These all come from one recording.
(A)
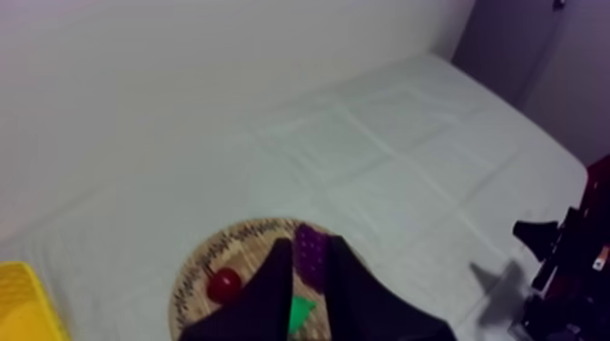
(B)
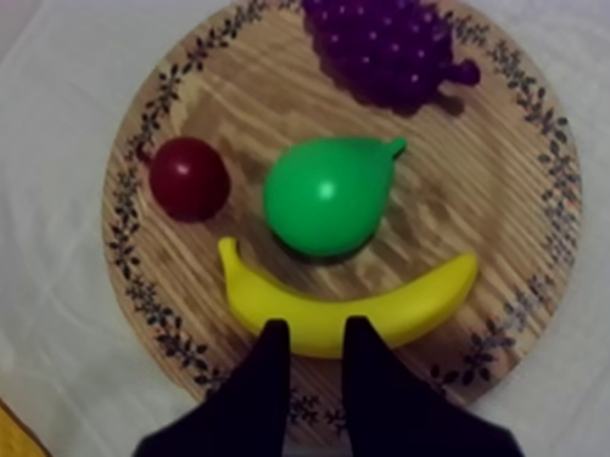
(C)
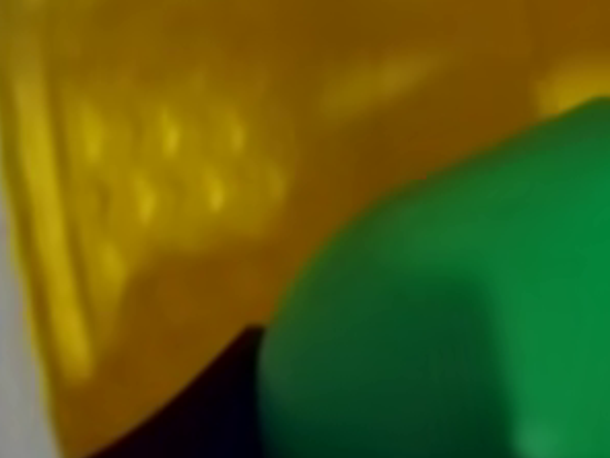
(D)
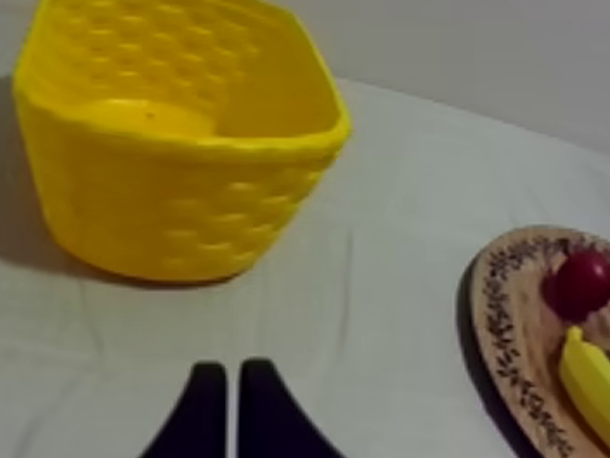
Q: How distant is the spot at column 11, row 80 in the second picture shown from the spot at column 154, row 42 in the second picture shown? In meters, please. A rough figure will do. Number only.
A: 0.18
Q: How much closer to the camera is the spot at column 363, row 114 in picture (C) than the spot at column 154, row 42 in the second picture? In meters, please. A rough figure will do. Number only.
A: 0.12
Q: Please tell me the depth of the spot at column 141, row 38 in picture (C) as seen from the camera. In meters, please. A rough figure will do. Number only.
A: 0.19
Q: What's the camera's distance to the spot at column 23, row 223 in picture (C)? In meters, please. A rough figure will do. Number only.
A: 0.16
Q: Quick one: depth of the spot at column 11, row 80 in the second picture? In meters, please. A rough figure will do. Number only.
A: 0.40
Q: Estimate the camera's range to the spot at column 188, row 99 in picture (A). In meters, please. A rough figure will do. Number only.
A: 0.63
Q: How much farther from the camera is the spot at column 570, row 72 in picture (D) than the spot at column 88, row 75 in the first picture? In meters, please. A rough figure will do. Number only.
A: 0.29
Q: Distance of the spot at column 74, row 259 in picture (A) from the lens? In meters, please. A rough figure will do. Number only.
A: 0.50
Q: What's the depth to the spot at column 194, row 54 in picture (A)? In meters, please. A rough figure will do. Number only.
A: 0.57
